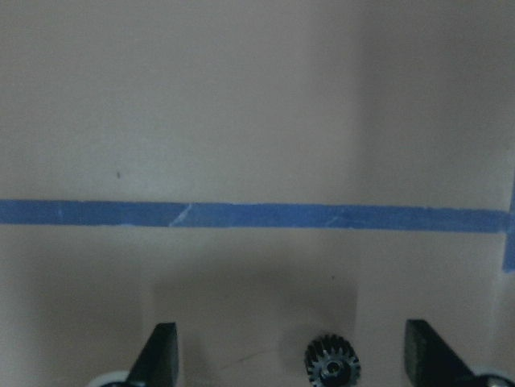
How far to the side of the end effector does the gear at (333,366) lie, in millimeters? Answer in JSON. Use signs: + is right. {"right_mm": 18}
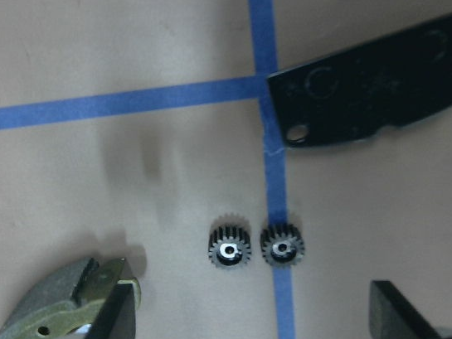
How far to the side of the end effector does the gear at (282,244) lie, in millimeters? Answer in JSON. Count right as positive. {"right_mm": 19}
